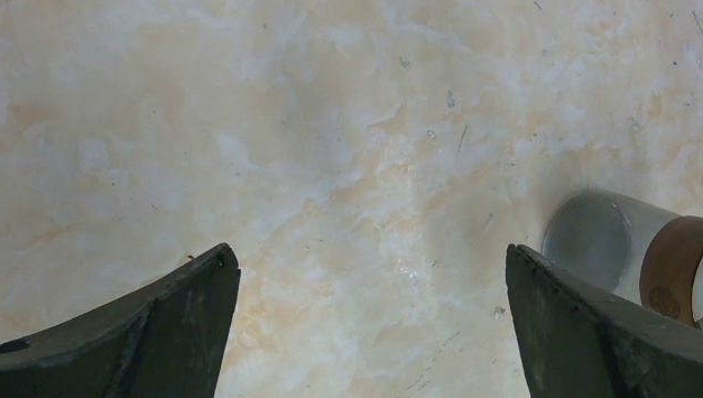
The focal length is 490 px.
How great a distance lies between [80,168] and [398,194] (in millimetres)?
170

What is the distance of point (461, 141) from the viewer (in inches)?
11.99

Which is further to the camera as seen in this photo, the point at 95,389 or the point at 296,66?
the point at 296,66

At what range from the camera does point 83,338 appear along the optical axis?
0.080m

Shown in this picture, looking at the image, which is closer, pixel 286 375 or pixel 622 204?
pixel 286 375

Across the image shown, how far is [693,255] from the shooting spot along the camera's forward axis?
240 millimetres

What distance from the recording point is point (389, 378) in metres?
0.304

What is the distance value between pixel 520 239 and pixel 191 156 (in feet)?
0.709

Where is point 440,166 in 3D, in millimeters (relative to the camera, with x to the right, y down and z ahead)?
(56, -20, 301)

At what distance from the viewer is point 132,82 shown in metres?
0.245

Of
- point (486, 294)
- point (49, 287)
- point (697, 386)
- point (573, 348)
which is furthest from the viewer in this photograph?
point (486, 294)

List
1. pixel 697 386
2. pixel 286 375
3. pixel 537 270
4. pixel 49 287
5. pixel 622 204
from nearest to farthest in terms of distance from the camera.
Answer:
pixel 697 386 → pixel 537 270 → pixel 49 287 → pixel 286 375 → pixel 622 204

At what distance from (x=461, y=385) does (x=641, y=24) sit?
28.9 cm

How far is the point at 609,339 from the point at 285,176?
209 millimetres

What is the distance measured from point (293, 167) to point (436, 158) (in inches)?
3.55

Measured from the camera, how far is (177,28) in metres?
0.249

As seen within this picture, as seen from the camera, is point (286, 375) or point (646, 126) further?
point (646, 126)

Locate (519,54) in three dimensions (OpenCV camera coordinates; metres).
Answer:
(0.111, -0.095, 0.312)

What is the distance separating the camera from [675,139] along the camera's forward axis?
14.27 inches

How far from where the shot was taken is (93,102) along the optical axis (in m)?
0.240

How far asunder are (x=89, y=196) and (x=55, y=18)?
0.086 metres

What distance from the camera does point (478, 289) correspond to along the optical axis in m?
0.318

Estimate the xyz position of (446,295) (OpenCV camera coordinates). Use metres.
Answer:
(0.062, 0.062, 0.311)
